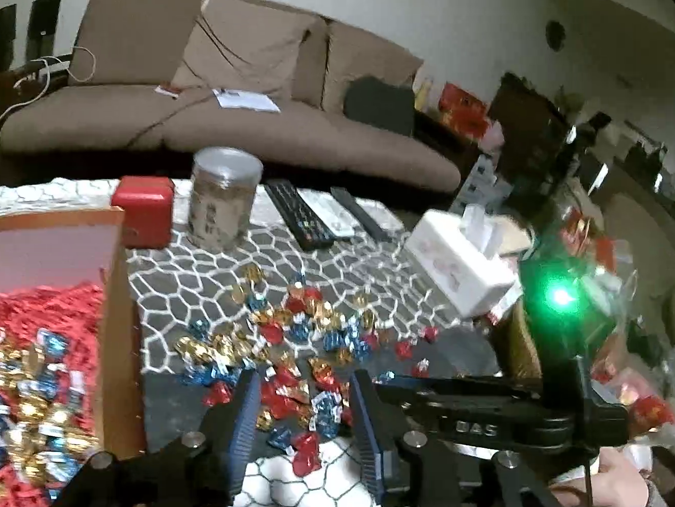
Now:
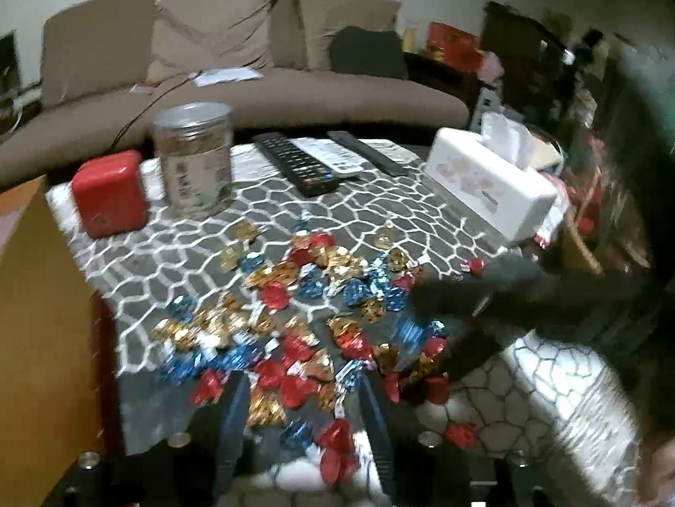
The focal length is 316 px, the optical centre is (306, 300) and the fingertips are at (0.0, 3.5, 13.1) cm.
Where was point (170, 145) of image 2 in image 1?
[207, 188]
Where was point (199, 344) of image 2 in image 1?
[214, 361]
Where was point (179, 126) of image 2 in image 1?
[218, 173]
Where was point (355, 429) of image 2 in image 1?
[322, 439]
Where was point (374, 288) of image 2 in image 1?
[347, 340]
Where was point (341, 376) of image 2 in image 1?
[315, 401]
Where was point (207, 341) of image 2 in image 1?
[220, 360]
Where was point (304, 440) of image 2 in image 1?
[285, 443]
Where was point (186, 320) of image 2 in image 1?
[203, 339]
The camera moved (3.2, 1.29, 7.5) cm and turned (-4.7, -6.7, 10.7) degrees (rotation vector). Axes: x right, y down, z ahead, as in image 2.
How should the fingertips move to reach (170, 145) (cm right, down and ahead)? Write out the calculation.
Match in image 1: (207, 188)
Lens distortion: too large to triangulate
Depth: about 25.5 cm
Right of the camera: about -13.0 cm
Down from the camera: about -14.7 cm
From the fingertips = (right, down, depth) - fingertips = (-13.0, -14.7, 25.5) - (0.0, 3.5, 13.1) = (-13.0, -18.2, 12.4) cm
Between the fingers? no
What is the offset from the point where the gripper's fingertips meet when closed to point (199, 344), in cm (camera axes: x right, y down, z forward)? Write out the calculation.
Match in image 1: (214, 361)
Lens distortion: small
Corrected for the turn = (214, 361) rotated by (4.7, 6.7, -10.7) degrees = (264, 345)
Shift in x = 264 - 199 = 65 px
Pixels from centre = 264 - 306 = -42 px
Depth = (focal length * move right - pixels from centre * move ahead) / shift = (316 * 3.2 - (-42) * 7.5) / 65 = (1011.2 - (-315)) / 65 = 1326.2 / 65 = 20.4 cm
Right of the camera: about -7.2 cm
Down from the camera: about 2.9 cm
From the fingertips = (right, down, depth) - fingertips = (-7.2, 2.9, 20.4) - (0.0, 3.5, 13.1) = (-7.2, -0.6, 7.3) cm
Between the fingers? no
